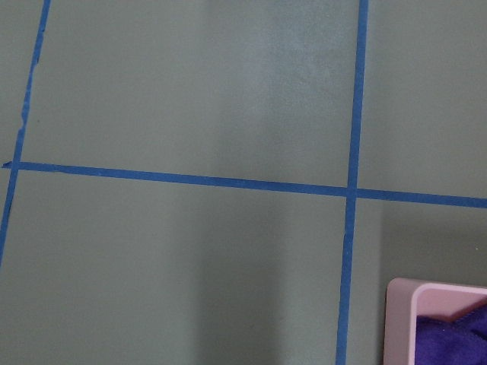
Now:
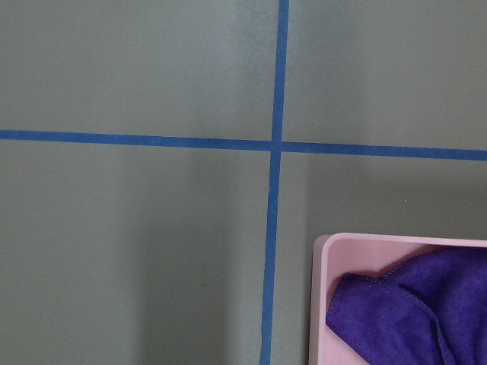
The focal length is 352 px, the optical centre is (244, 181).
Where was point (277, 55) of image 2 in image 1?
[353, 109]
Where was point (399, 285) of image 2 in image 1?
[471, 331]
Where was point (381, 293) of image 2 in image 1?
[455, 338]
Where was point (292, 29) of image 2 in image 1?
[368, 86]
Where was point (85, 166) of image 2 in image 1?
[177, 203]
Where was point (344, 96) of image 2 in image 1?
[416, 149]
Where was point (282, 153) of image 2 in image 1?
[357, 199]
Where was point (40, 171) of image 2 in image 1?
[137, 206]
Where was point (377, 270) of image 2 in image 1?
[449, 315]
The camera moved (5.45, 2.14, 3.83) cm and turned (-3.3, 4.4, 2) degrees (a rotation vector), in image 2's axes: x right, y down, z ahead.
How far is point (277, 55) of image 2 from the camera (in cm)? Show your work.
Match in image 1: (353, 109)
Lens distortion: small
Corrected for the turn = (353, 109) rotated by (3.3, -4.4, -2) degrees = (322, 86)
Disparity in x = 322 - 277 = 45 px
Pixels from centre = 322 - 244 = 78 px
Depth = (focal length · move right - pixels from centre · move ahead) / disparity = (352 · 5.45 - 78 · 3.83) / 45 = (1918.4 - 298.74) / 45 = 1619.66 / 45 = 36.0 cm
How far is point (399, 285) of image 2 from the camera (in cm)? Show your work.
Match in image 1: (471, 331)
Lens distortion: small
Corrected for the turn = (471, 331) rotated by (3.3, -4.4, -2) degrees = (435, 295)
Disparity in x = 435 - 399 = 36 px
Pixels from centre = 435 - 244 = 191 px
Depth = (focal length · move right - pixels from centre · move ahead) / disparity = (352 · 5.45 - 191 · 3.83) / 36 = (1918.4 - 731.53) / 36 = 1186.87 / 36 = 33.0 cm
